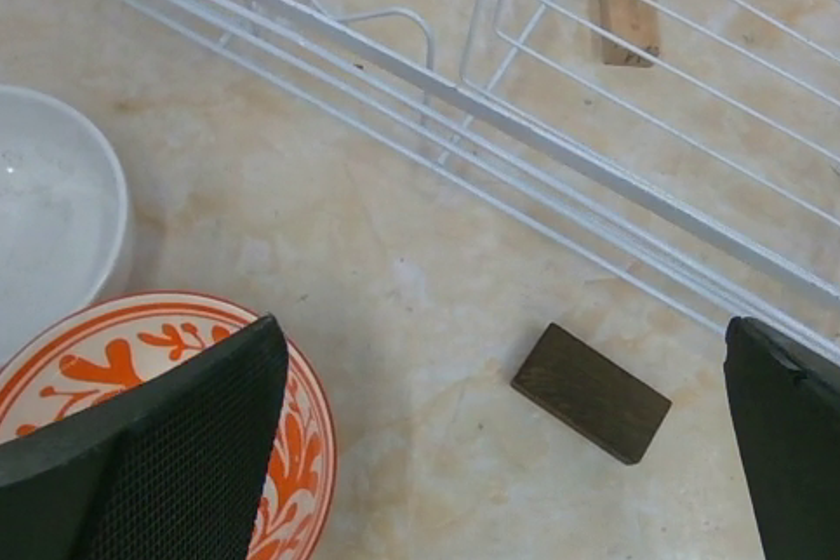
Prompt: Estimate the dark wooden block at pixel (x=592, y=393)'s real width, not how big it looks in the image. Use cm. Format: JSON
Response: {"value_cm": 3.1}

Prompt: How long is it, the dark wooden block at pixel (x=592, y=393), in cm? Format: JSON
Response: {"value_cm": 6.0}

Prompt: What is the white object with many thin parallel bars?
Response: It looks like a wire rack.

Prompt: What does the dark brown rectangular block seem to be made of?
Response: It seems to be made of wood.

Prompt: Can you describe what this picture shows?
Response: Two dark gripper fingers frame a mottled beige surface holding some tableware and a couple of small blocks.

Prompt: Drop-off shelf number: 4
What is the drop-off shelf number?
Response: The drop-off shelf number is 4.

